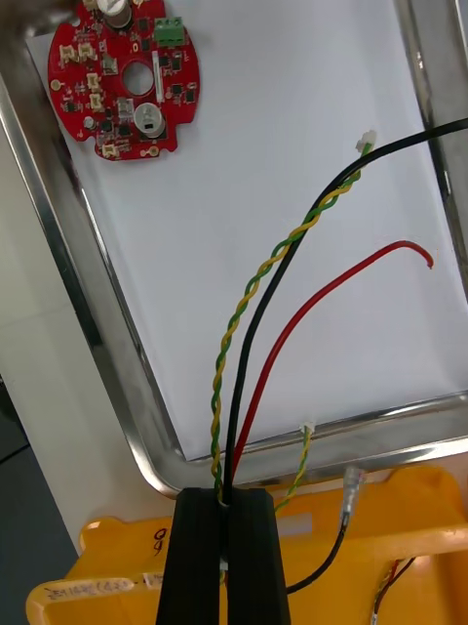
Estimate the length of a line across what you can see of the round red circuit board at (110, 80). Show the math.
Actual size ≈ 9.1 cm
Edges: (48, 80), (200, 80)
Size in pixels = 200 - 48 = 152 px
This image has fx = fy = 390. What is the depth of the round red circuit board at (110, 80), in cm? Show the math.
Distance = focal length · actual size / size in pixels = 390 · 9.1 / 152 = 23.3 cm
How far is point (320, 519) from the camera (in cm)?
25.2
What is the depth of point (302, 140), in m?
0.230
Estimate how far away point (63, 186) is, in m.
0.239
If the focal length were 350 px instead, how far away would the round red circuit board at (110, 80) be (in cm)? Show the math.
Distance = focal length · actual size / size in pixels = 350 · 9.1 / 152 = 21.0 cm
